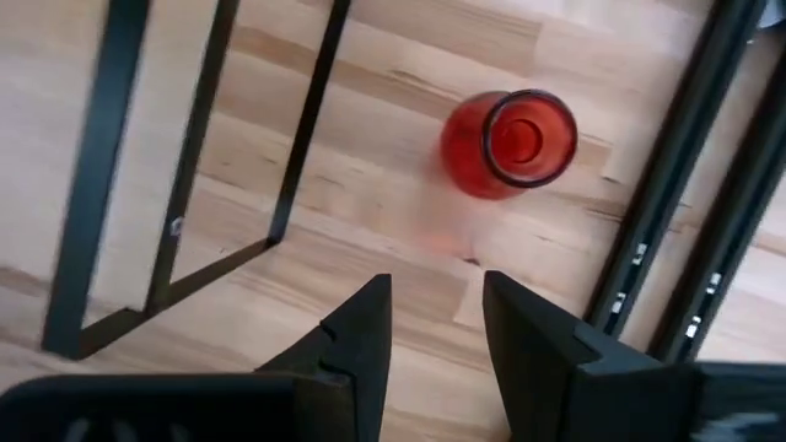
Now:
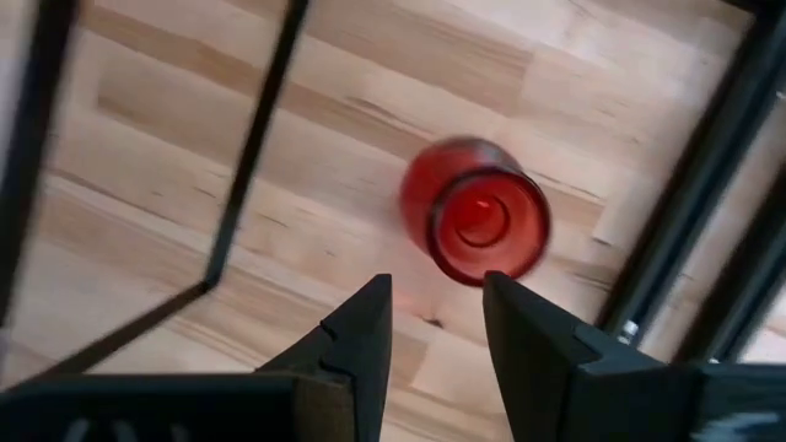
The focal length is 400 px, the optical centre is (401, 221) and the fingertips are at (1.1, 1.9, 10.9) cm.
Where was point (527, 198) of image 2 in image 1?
[558, 114]
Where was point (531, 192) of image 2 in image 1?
[560, 109]
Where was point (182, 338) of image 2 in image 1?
[249, 291]
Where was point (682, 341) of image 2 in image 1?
[686, 261]
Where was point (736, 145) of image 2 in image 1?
[716, 88]
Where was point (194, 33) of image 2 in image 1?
[255, 23]
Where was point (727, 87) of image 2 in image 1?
[705, 40]
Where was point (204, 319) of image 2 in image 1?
[268, 273]
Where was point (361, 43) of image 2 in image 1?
[397, 24]
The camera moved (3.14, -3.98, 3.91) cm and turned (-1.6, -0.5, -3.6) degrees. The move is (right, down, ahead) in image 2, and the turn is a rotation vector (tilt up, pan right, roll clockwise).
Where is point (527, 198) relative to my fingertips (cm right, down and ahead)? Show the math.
Same point in image 1: (558, 114)
Lens distortion: small
Without the rotation = (558, 114) rotated by (1.6, 0.5, 3.6) degrees = (570, 112)
Disparity in y = 112 − 198 = -86 px
Pixels from centre = 112 − 221 = -109 px
Depth = (focal length × move down − pixels from centre × move ahead) / disparity = (400 × (-3.98) − (-109) × 3.91) / (-86) = (-1592 − (-426.19)) / (-86) = -1165.81 / (-86) = 13.6 cm
Right of the camera = (x − centre x) × depth / focal length = (527 − 401) × 13.6 / 400 = 4.3 cm
Down from the camera = (y − centre y) × depth / focal length = (198 − 221) × 13.6 / 400 = -0.8 cm
Offset = (right, down, depth) − fingertips = (4.3, -0.8, 13.6) − (1.1, 1.9, 10.9) = (3.2, -2.7, 2.7) cm
Between the fingers? no
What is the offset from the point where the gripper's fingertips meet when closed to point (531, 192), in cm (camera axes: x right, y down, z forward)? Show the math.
Same point in image 1: (560, 109)
Lens distortion: small
Without the rotation = (560, 109) rotated by (1.6, 0.5, 3.6) degrees = (572, 107)
Disparity in y = 107 − 192 = -85 px
Pixels from centre = 107 − 221 = -114 px
Depth = (focal length × move down − pixels from centre × move ahead) / disparity = (400 × (-3.98) − (-114) × 3.91) / (-85) = (-1592 − (-445.74)) / (-85) = -1146.26 / (-85) = 13.5 cm
Right of the camera = (x − centre x) × depth / focal length = (531 − 401) × 13.5 / 400 = 4.4 cm
Down from the camera = (y − centre y) × depth / focal length = (192 − 221) × 13.5 / 400 = -1.0 cm
Offset = (right, down, depth) − fingertips = (4.4, -1.0, 13.5) − (1.1, 1.9, 10.9) = (3.3, -2.9, 2.6) cm
Between the fingers? no
